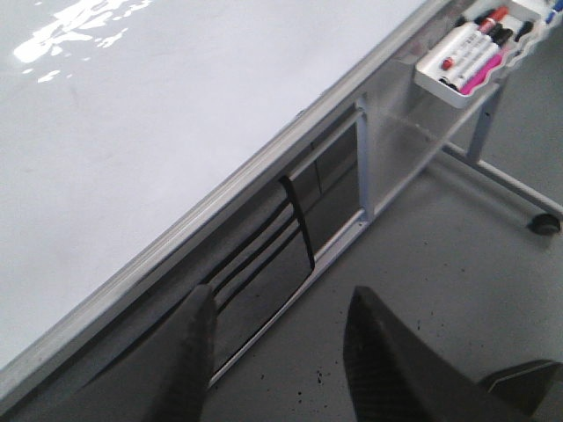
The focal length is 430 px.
what's the gap in depth from the surface at [95, 196] to the surface at [374, 73] 11.4 centimetres
what's the gap in depth from the surface at [80, 105] to the surface at [272, 348] 78.3 centimetres
What's the distance to the surface at [138, 207] from the camera position? 34.7 centimetres
What is the Euclidean distance between the surface at [95, 196] and the surface at [80, 105]? 6.7 centimetres
